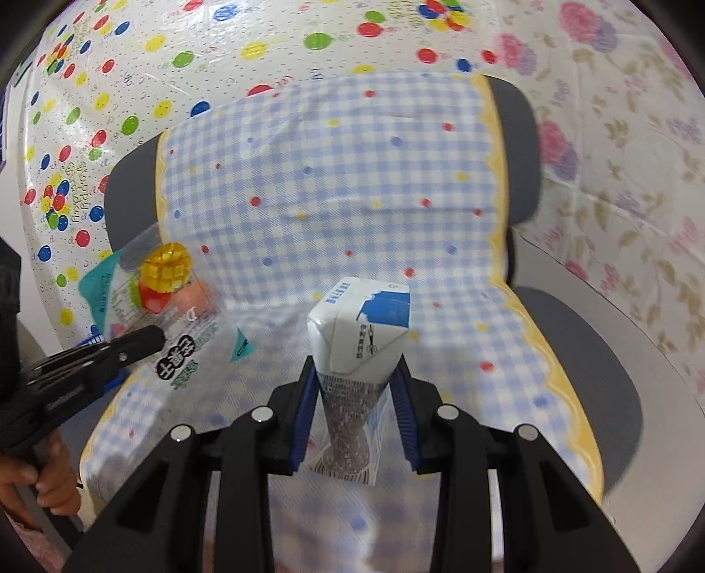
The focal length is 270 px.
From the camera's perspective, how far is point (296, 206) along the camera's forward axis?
37.6 cm

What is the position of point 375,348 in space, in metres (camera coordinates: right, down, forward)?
(0.009, 0.019, 0.098)

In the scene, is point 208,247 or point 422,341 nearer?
point 422,341

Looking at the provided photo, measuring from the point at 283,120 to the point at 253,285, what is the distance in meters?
0.27

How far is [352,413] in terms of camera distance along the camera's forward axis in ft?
0.35

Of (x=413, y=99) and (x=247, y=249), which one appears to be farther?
(x=247, y=249)

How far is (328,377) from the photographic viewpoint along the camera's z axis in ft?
0.33

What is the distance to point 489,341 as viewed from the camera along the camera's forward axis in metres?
0.29

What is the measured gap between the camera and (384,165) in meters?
0.35

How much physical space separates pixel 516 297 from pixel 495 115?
0.28 metres

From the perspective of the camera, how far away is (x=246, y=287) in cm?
43.2

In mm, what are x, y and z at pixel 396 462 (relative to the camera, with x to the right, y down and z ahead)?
(35, 131, 186)

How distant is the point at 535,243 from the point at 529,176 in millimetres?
325

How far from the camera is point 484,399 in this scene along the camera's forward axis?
22.2cm

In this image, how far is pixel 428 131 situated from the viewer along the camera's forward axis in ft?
1.07

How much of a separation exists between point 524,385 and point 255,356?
30.2 centimetres

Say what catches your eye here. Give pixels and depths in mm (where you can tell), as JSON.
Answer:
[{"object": "white-and-blue rectangular paper milk carton", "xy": [357, 335], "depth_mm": 97}, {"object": "grey fabric office chair", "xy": [586, 353]}]

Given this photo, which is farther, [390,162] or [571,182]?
[571,182]
